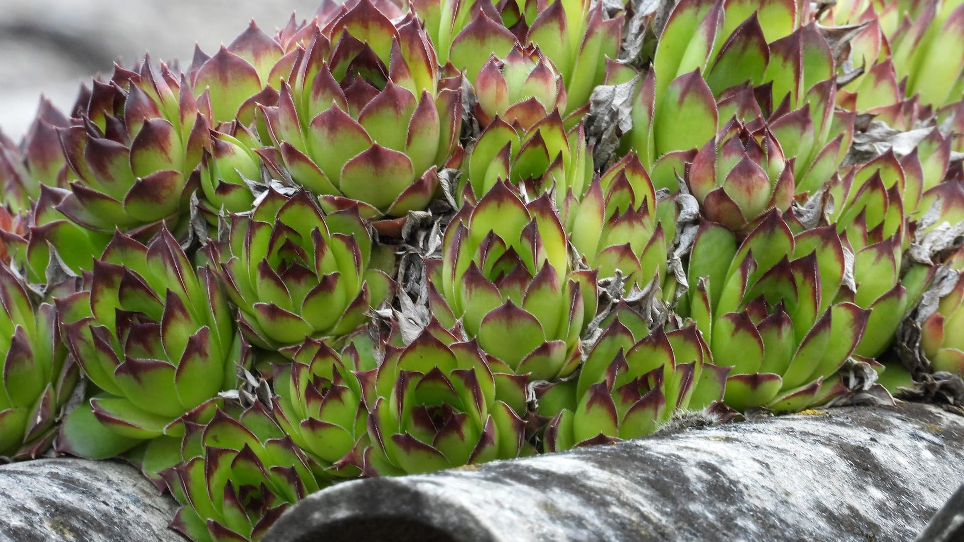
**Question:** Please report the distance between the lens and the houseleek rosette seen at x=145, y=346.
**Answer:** 14.6 inches

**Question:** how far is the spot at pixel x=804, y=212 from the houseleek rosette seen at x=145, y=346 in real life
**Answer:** 7.5 inches

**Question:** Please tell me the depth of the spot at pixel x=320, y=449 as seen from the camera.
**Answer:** 14.1 inches

